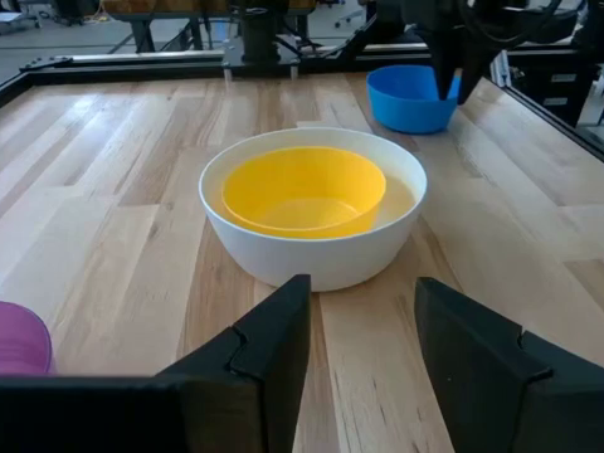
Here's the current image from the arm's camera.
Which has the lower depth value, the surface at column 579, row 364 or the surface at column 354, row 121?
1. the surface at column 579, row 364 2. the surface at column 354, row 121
1
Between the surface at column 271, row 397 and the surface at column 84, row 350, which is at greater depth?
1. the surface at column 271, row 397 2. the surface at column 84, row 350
2
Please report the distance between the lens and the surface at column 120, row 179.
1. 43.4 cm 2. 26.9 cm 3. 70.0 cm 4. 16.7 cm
1
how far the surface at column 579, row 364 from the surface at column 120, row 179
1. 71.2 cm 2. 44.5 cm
2
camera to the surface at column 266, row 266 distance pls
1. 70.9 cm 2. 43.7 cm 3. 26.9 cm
3
